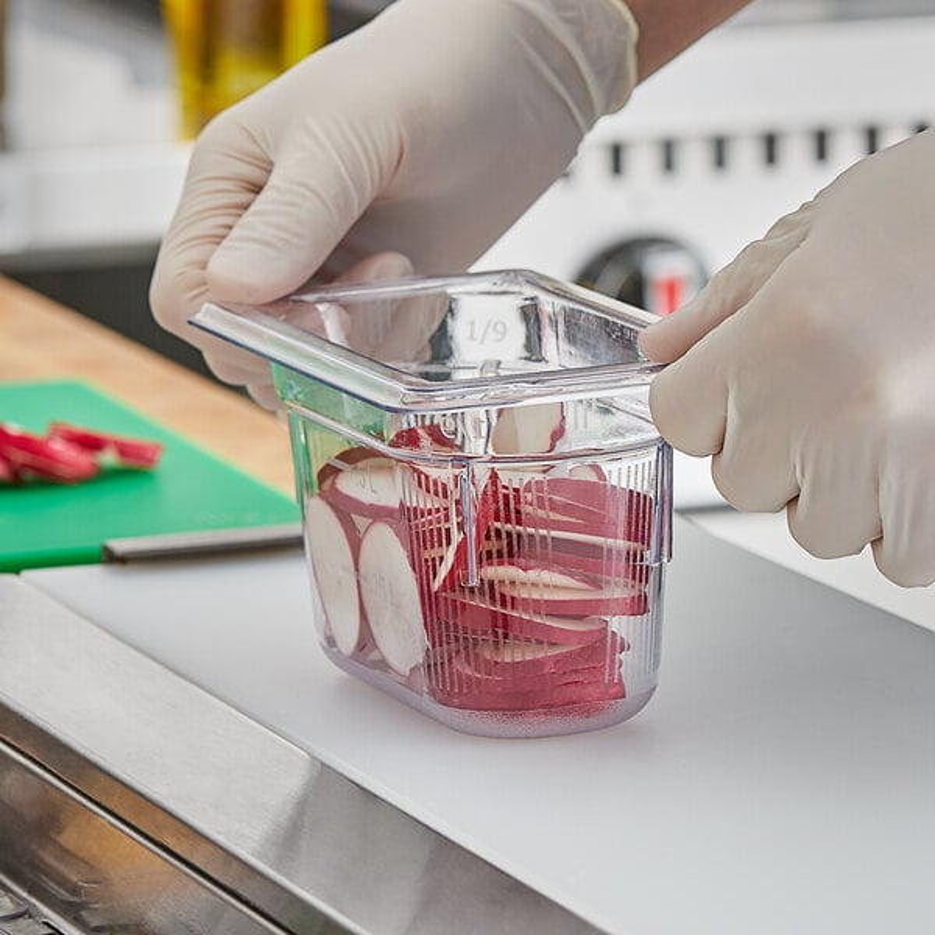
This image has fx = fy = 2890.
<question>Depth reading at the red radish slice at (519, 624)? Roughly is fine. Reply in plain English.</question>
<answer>Its depth is about 75 centimetres.</answer>
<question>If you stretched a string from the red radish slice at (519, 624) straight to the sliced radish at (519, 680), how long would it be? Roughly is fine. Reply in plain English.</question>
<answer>2 centimetres or so.</answer>
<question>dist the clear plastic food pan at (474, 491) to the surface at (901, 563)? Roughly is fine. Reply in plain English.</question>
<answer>Around 11 centimetres.</answer>
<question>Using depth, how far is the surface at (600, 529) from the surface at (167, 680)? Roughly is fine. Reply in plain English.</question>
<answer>The distance is about 14 centimetres.</answer>
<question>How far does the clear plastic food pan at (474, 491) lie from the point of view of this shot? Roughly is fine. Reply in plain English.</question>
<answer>Roughly 75 centimetres from the viewpoint.</answer>
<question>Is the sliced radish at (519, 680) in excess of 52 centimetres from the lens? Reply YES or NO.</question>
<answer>YES.</answer>
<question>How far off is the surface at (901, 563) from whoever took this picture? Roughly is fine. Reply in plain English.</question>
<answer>It's roughly 74 centimetres from the lens.</answer>
